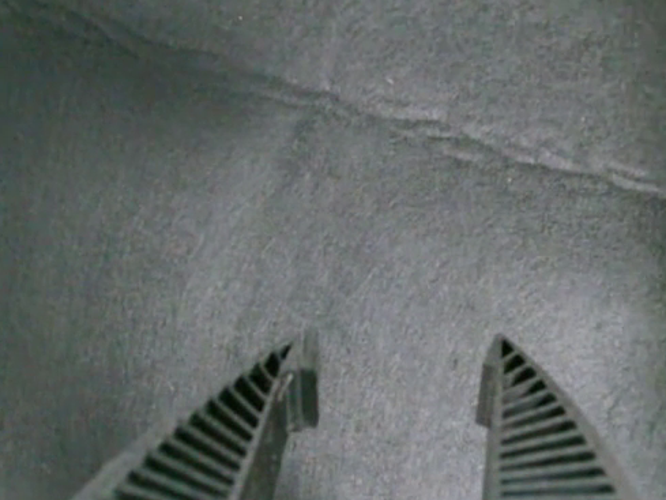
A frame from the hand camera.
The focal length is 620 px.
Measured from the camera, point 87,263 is 0.23 m away.
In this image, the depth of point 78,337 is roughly 0.23 m.
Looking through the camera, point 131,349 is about 0.23 m away.
